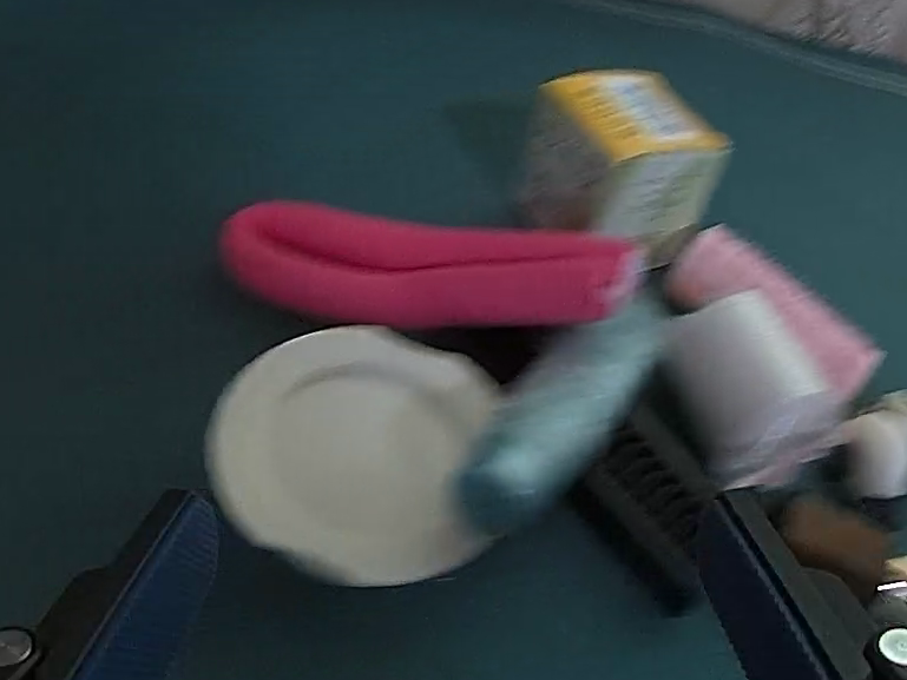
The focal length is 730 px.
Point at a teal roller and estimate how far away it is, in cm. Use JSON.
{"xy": [563, 416], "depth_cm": 15.1}
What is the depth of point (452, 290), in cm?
18.6
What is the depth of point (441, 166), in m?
0.269
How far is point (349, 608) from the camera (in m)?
0.150
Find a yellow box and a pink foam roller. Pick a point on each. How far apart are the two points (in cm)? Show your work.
Yellow box: pixel (622, 157), depth ≈ 20.3 cm
Pink foam roller: pixel (421, 275), depth ≈ 19.0 cm
Difference in the image plane ≈ 6.7 cm
Depth difference = 20.3 - 19.0 = 1.3 cm
Straight-line distance = sqrt(difference in the image plane^2 + depth difference^2) = sqrt(6.7^2 + 1.3^2) = 6.8 cm
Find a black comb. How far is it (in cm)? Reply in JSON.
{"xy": [651, 499], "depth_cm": 16.7}
